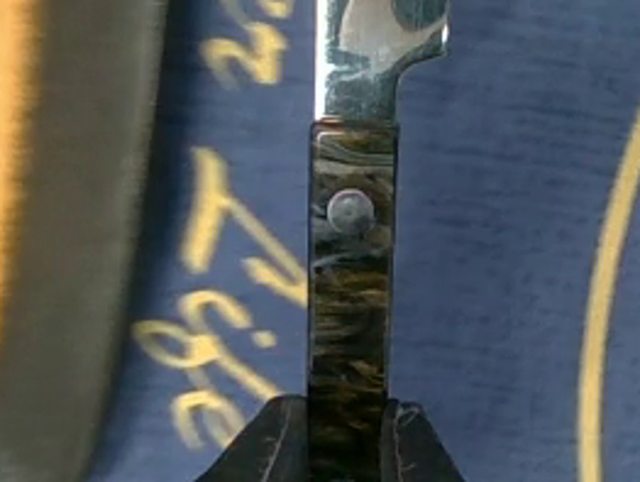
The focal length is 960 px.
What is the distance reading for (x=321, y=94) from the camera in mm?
127

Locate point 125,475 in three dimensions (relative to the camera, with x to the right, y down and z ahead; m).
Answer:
(-0.039, 0.048, 0.194)

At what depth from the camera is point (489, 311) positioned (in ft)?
0.597

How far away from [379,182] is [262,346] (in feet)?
0.220

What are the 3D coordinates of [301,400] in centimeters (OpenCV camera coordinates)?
(-0.3, 2.4, 14.3)

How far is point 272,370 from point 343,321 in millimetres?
57

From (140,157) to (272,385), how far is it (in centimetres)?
5.2

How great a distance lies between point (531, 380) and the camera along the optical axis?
7.23 inches

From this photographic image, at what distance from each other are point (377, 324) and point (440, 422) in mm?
61

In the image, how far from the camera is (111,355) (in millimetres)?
175

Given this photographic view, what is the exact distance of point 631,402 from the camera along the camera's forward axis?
0.183 m

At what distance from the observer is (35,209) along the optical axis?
17.2cm

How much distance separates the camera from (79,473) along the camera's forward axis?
0.179m

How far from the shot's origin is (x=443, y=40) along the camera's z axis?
0.411ft

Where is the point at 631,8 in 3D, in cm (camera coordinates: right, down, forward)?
(5.6, -4.1, 16.9)

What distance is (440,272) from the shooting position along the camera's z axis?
181 millimetres

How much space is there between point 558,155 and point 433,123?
0.078ft

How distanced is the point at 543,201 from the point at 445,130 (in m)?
0.023
